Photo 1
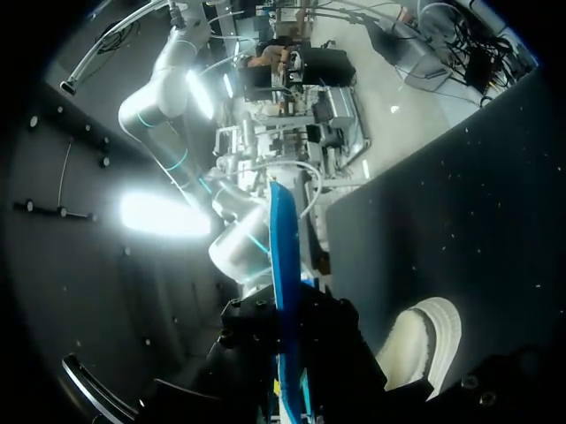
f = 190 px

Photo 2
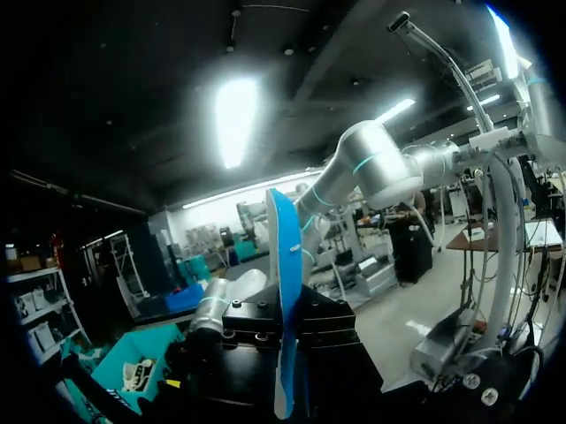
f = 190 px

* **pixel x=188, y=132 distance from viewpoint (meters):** 2.91
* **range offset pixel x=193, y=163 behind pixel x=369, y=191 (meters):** 3.83
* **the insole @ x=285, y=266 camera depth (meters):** 0.10
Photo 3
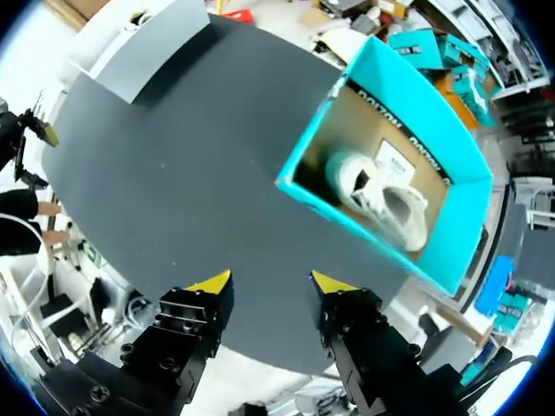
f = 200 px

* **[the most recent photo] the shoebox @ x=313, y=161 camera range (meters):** 0.35
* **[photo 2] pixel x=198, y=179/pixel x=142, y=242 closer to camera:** pixel x=142, y=242
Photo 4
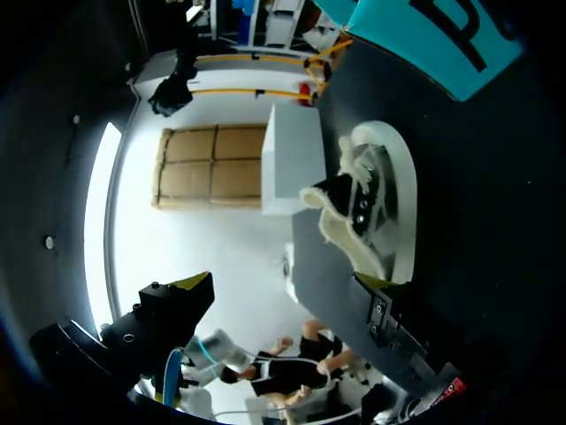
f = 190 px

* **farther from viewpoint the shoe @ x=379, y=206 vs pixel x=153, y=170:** pixel x=153, y=170
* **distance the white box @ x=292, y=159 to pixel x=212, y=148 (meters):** 1.36
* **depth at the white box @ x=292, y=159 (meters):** 0.47
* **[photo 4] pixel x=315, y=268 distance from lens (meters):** 0.56
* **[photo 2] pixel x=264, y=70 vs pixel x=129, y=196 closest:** pixel x=264, y=70
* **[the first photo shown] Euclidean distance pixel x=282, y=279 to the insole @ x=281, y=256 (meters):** 0.01
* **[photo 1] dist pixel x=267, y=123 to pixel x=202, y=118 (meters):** 4.12
